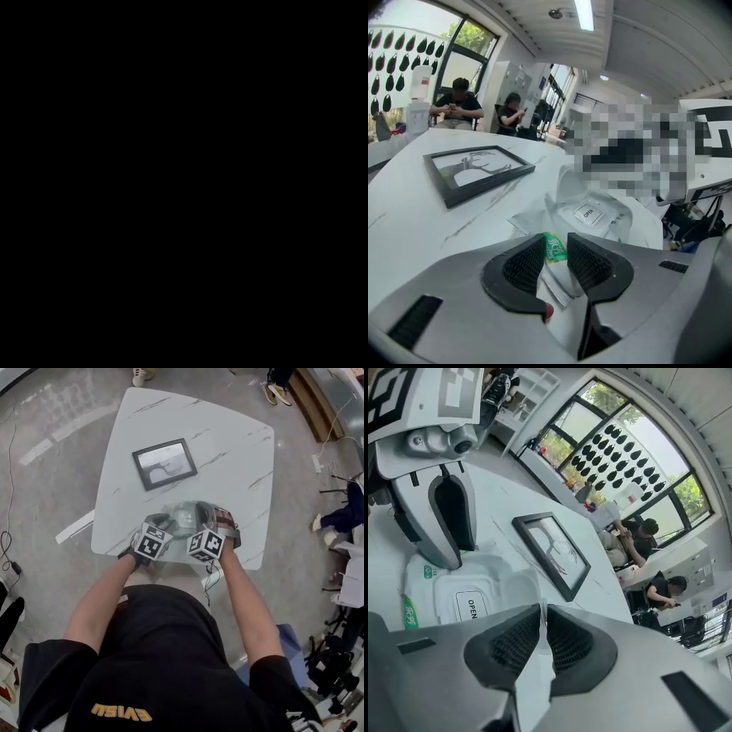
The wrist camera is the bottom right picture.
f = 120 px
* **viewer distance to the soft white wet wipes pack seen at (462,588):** 0.1 m
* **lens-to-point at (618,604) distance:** 0.4 m
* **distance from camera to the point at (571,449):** 2.0 m
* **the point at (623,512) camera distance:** 2.2 m
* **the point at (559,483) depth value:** 2.2 m
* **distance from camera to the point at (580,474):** 2.2 m
